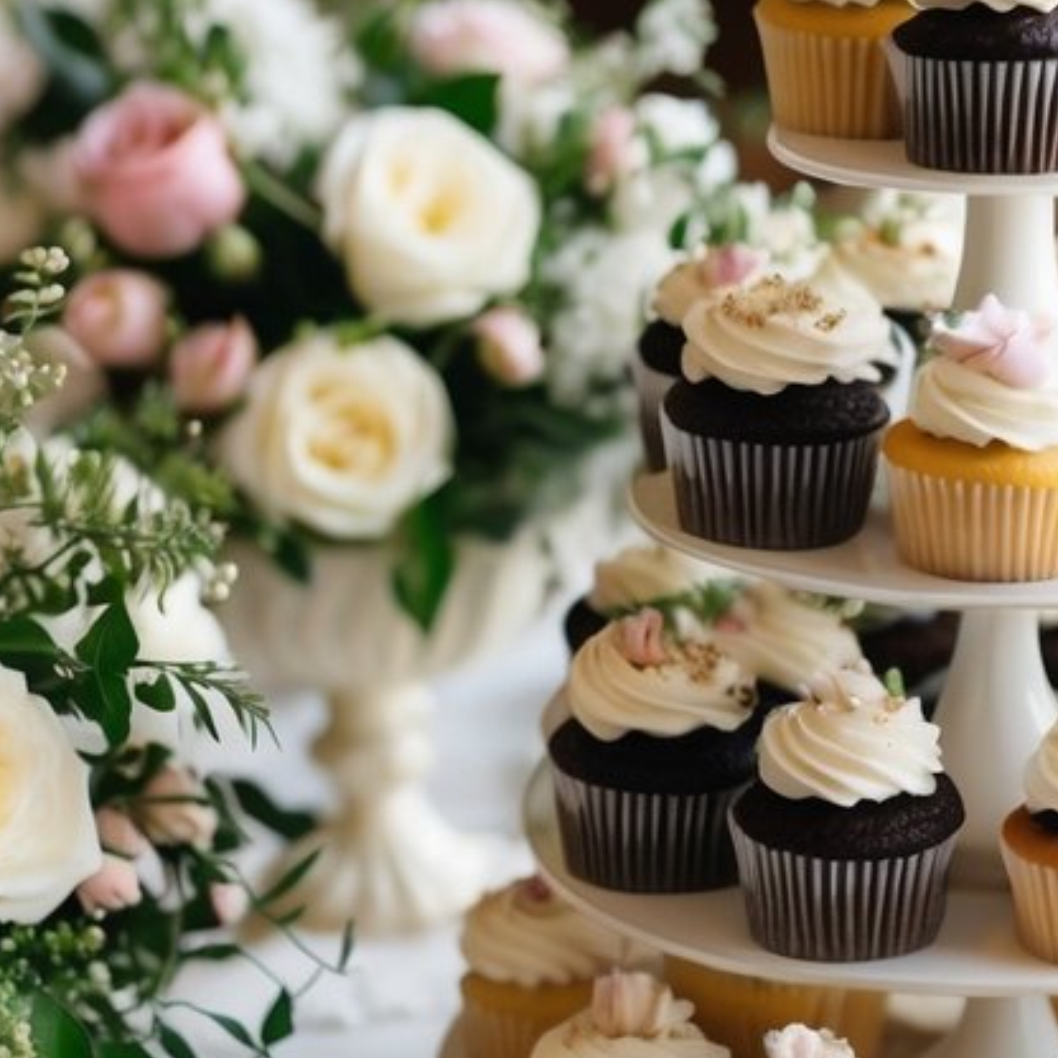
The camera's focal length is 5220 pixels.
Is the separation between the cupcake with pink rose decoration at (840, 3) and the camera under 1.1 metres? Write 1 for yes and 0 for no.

0

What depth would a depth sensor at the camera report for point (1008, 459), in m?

approx. 1.45 metres

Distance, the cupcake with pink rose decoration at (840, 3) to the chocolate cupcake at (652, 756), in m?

approx. 0.22 metres

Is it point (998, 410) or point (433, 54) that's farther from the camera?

point (433, 54)

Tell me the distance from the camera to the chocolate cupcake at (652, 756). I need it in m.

approx. 1.52 metres

